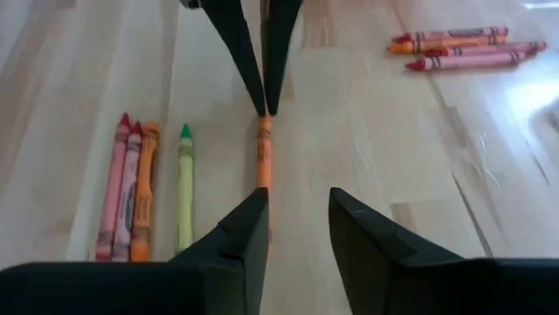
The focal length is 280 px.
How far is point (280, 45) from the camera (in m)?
0.145
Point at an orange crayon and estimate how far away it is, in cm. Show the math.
Pixel: (414, 46)
Endpoints: (387, 49), (505, 41)
Apparent size = √((505 - 387)² + (49 - 41)²) = 118 px
Actual size ≈ 9.6 cm
Depth = focal length · actual size / apparent size = 280 · 9.6 / 118 = 22.8 cm
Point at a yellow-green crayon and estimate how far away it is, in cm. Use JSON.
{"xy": [185, 199], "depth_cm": 15.7}
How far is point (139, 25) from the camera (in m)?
0.229
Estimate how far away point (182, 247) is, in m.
0.145
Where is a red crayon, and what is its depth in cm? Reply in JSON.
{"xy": [430, 64], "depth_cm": 20.6}
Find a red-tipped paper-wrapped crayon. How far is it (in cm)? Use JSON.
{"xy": [493, 31], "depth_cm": 22.1}
